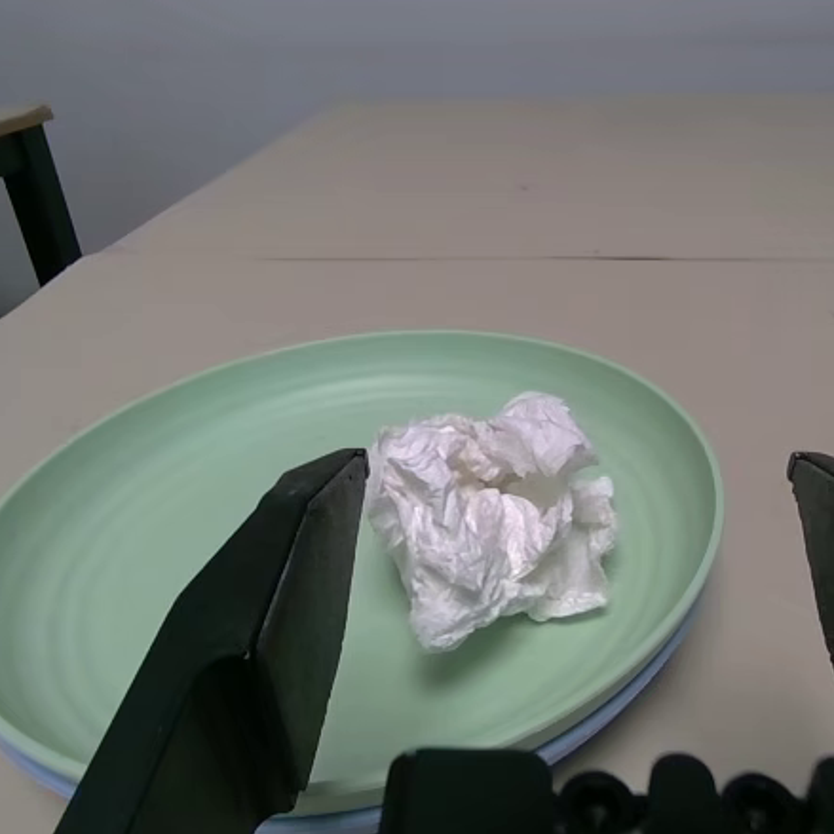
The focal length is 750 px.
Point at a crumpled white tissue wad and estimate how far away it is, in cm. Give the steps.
Position in the image: (487, 536)
Edge pixels: (467, 418), (520, 613)
Size in the image = √((520 − 467)² + (613 − 418)²) = 202 px
True size ≈ 4.5 cm
Distance from the camera = focal length × true size / size in the image = 750 × 4.5 / 202 = 16.7 cm
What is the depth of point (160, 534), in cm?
21.5
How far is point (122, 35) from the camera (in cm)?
126.0
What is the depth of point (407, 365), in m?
0.280
